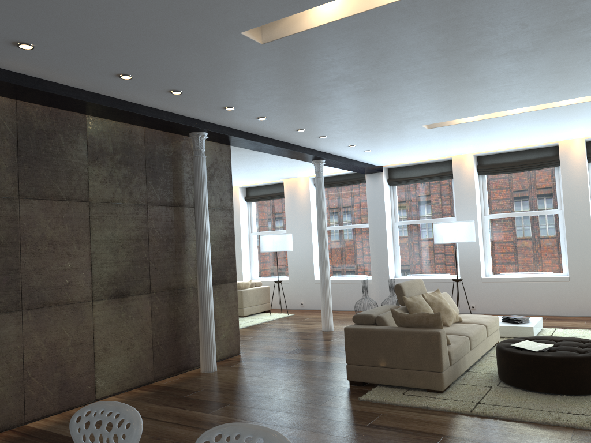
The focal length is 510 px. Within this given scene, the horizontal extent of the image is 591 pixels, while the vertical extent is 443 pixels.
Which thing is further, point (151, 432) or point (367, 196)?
point (367, 196)

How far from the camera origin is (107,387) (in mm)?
5234

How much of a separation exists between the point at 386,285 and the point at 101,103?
7212 millimetres

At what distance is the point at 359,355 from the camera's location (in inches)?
202

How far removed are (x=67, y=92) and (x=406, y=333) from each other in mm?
3840

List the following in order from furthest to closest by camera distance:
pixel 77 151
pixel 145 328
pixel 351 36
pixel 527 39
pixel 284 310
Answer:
pixel 284 310 > pixel 145 328 > pixel 77 151 > pixel 527 39 > pixel 351 36

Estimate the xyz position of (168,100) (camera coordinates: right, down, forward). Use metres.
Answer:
(-1.30, -1.23, 5.22)

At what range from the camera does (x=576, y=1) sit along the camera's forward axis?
137 inches

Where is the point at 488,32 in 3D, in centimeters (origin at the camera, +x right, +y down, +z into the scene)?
(148, -145, 392)

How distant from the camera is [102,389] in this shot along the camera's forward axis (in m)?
5.18

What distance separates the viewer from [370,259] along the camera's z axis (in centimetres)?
1113

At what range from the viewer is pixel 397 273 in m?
10.8

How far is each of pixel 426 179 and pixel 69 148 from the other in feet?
23.7

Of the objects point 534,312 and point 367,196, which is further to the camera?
point 367,196

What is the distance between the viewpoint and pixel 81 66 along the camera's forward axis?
4.16m

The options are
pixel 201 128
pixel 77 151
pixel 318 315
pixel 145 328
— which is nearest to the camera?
pixel 77 151

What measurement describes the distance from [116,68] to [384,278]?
755 centimetres

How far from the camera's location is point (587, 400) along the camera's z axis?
432 centimetres

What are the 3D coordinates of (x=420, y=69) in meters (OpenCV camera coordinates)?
(1.14, -1.39, 4.69)

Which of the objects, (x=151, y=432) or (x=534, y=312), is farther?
(x=534, y=312)

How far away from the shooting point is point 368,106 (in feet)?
19.2

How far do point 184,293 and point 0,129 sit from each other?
8.92 ft

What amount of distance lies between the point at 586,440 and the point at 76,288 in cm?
449
